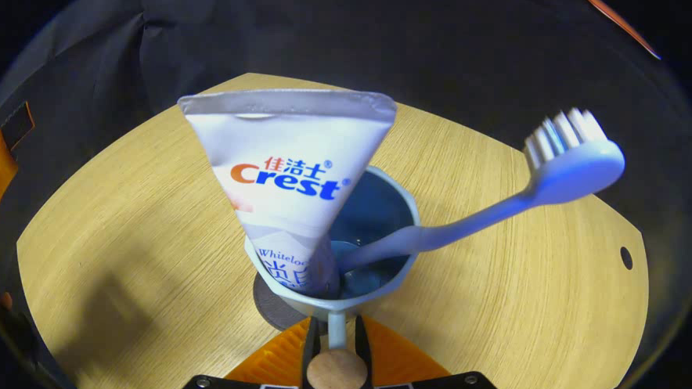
camera-to-wooden table located at column 143, row 236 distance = 250 millimetres
farther from viewpoint the spot at column 160, row 104 vs the spot at column 194, row 354 = the spot at column 160, row 104
the spot at column 517, row 277 observed depth = 229 millimetres
camera range gap the spot at column 190, row 53 over the spot at column 344, row 23 = 191 millimetres
estimated depth of the spot at column 282, row 36 = 432 millimetres
depth at the spot at column 430, row 84 = 402 millimetres
distance from the wooden table located at column 143, row 236 to the spot at column 344, row 23 = 504 millimetres
